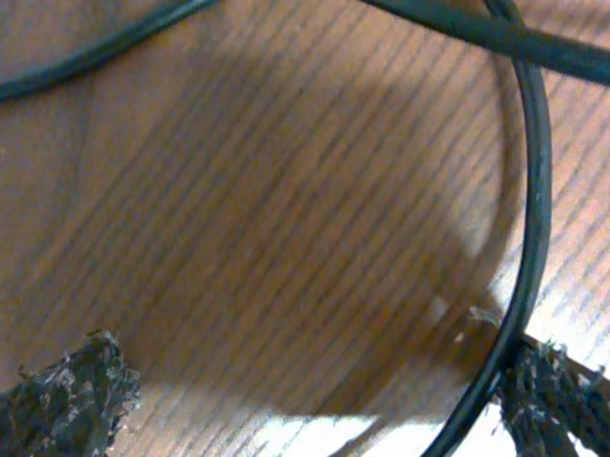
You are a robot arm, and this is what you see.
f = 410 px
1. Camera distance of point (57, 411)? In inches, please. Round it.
3 inches.
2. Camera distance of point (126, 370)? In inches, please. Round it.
4 inches.
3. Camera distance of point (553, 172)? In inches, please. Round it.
4 inches.
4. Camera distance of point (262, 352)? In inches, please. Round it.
4 inches.
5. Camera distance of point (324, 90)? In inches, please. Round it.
4 inches.
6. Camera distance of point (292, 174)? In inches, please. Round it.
4 inches.
